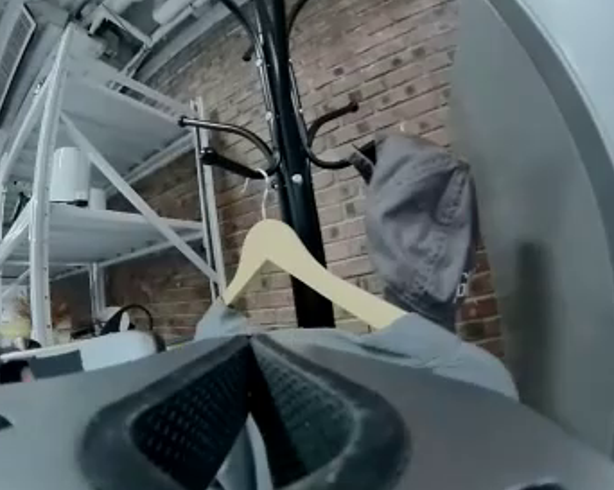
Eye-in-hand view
pixel x=315, y=214 vs pixel x=399, y=27 farther:
pixel x=399, y=27
pixel x=358, y=325/pixel x=447, y=205 farther from lens:
pixel x=358, y=325
distance camera to pixel x=428, y=96:
0.751 meters
pixel x=167, y=54 z-depth:
1.264 meters
pixel x=162, y=331 z distance from camera:
1.196 meters
direct distance pixel x=447, y=205–pixel x=167, y=54:
1.791 meters
pixel x=358, y=325 → pixel x=428, y=96 length:
0.733 meters
3D distance between pixel x=162, y=331 and pixel x=399, y=27:
1.631 meters
